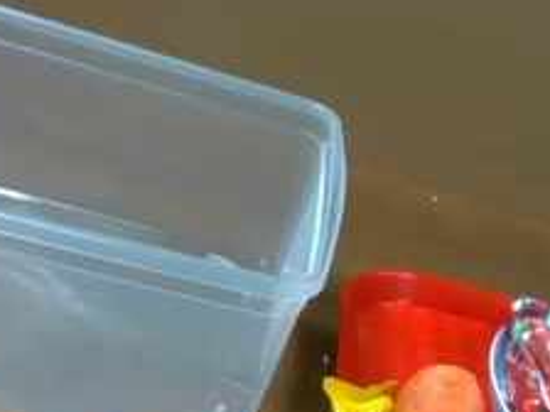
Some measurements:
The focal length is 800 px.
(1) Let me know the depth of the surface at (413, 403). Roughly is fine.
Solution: It's 33 centimetres away.
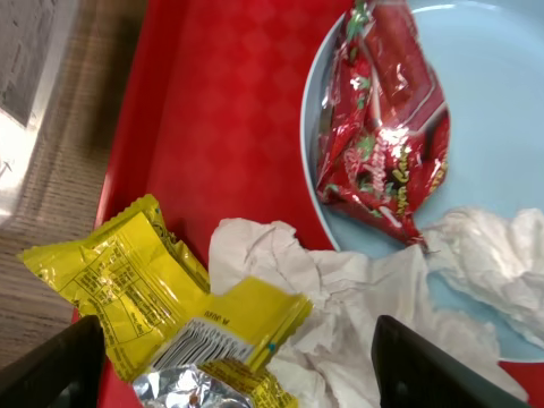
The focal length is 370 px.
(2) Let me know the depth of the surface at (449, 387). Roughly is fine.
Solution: It's 6 centimetres away.
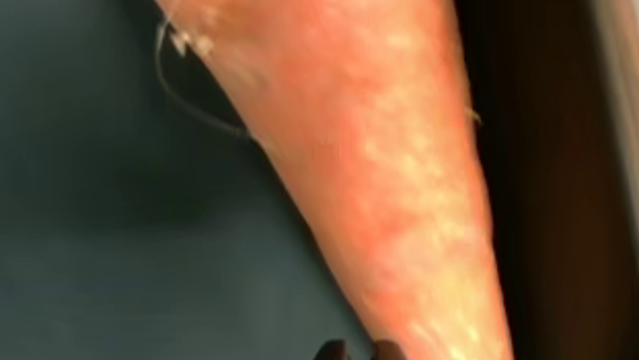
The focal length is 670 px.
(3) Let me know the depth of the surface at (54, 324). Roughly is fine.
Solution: It's 11 centimetres away.
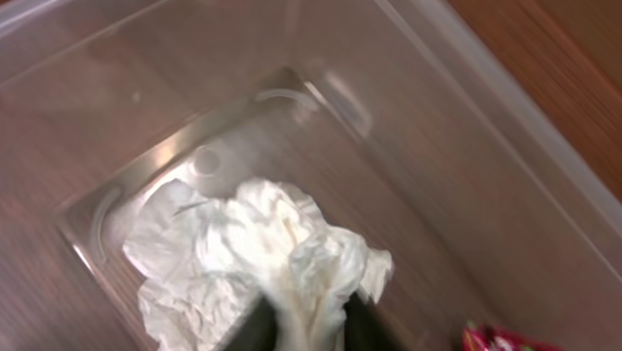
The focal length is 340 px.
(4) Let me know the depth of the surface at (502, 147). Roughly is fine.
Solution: It's 23 centimetres away.
